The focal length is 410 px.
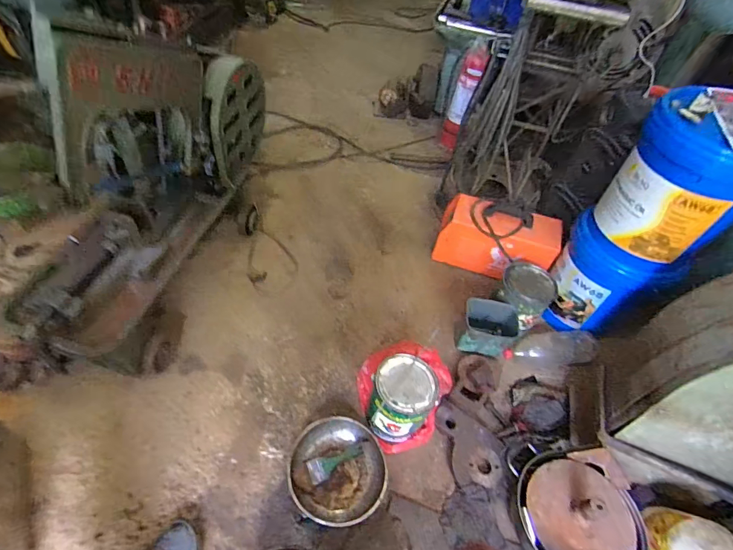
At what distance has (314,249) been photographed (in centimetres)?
162.7

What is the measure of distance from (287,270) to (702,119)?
52.14 inches

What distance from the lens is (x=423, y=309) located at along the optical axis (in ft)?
4.893

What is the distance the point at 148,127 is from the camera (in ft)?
3.828

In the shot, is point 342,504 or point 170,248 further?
point 170,248

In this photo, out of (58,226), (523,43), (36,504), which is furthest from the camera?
(58,226)

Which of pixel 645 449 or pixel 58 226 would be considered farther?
pixel 58 226

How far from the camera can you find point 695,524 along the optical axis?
93.1cm

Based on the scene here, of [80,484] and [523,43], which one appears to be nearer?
[80,484]

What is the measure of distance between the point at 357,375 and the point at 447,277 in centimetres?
55.5

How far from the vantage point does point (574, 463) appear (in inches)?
41.79

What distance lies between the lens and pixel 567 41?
6.208 feet

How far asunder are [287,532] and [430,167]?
173.2 cm

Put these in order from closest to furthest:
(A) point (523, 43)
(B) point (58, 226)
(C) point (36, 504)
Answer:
(C) point (36, 504), (A) point (523, 43), (B) point (58, 226)

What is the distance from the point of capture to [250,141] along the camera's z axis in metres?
1.464

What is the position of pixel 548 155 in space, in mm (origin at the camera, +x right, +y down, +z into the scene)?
(827, -550, 1930)

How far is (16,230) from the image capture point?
1.477 meters

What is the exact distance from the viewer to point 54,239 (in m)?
1.543

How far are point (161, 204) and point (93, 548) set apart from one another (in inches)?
36.46

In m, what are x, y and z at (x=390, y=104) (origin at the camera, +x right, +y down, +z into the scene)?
(0.138, -1.024, 2.485)

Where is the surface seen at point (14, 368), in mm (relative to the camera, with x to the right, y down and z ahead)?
(-1042, 276, 1166)

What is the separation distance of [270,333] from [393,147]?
1374mm

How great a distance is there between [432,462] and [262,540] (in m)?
0.477
